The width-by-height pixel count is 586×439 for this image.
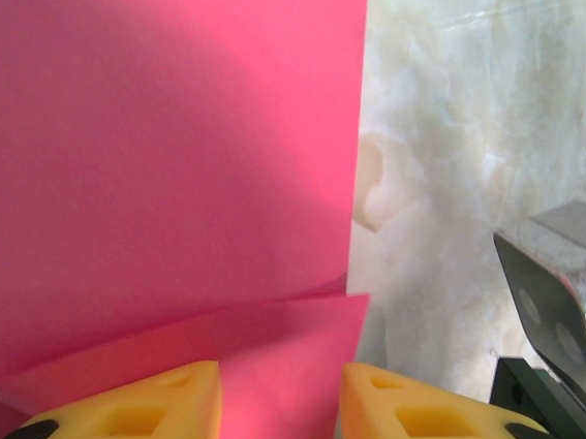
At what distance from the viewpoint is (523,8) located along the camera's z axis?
0.579 ft

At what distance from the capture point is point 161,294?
0.265ft

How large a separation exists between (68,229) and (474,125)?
0.492 feet

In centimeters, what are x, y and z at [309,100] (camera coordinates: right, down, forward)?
(0.4, -2.9, 10.1)

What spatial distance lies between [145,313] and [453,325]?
143 mm

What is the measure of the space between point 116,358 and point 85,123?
0.044m

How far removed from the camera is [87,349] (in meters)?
0.072

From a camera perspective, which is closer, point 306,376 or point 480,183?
point 306,376

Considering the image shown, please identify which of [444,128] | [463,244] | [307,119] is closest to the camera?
[307,119]

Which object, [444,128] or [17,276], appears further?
[444,128]

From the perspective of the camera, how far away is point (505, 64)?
0.570 ft

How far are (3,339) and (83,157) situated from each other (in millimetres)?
32

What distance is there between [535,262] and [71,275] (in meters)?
0.099

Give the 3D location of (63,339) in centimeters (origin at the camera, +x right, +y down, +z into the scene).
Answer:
(-4.0, 2.1, 6.9)

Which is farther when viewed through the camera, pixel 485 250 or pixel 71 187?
pixel 485 250

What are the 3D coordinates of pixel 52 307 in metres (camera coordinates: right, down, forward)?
(-0.041, 0.015, 0.067)

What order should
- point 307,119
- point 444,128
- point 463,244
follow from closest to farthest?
point 307,119 < point 444,128 < point 463,244

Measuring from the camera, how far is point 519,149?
0.198 meters

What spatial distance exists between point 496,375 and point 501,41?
128mm

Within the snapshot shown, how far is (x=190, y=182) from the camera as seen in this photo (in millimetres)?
82

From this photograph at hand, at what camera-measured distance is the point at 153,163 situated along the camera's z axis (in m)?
0.076

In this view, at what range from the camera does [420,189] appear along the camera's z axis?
14.3 cm

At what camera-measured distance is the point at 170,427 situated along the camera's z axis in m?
0.060
